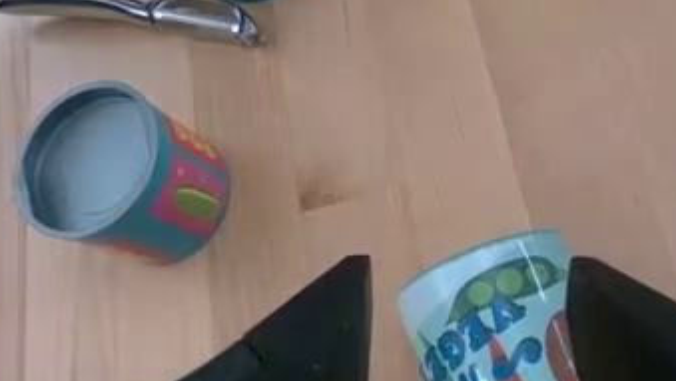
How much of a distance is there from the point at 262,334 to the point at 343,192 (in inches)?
8.17

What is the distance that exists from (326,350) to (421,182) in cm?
20.6

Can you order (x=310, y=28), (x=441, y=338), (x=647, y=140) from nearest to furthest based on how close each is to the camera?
(x=441, y=338), (x=647, y=140), (x=310, y=28)

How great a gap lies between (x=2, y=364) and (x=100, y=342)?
0.050m

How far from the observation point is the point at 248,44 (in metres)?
0.319

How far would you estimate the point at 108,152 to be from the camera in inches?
10.54

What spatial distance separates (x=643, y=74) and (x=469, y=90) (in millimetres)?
73

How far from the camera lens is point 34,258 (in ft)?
1.068

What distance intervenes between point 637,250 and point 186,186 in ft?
0.588

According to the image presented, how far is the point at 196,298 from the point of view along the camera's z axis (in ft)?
0.955

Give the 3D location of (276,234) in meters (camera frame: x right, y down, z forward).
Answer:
(-0.026, 0.019, 0.288)

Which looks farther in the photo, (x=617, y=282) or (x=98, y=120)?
(x=98, y=120)

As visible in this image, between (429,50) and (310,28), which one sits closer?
(429,50)

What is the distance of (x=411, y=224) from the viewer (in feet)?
0.881

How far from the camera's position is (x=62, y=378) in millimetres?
301

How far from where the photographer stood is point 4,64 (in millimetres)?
373

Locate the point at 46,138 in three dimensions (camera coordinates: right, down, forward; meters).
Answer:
(-0.116, -0.021, 0.275)

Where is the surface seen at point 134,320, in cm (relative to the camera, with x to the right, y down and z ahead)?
(-8.8, 5.7, 29.7)

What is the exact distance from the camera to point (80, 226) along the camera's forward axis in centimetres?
25.6

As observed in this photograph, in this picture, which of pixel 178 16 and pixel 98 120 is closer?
pixel 98 120

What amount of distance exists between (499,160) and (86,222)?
0.163 m

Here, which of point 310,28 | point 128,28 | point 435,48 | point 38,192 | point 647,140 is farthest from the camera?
point 128,28

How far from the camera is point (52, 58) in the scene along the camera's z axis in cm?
36.3
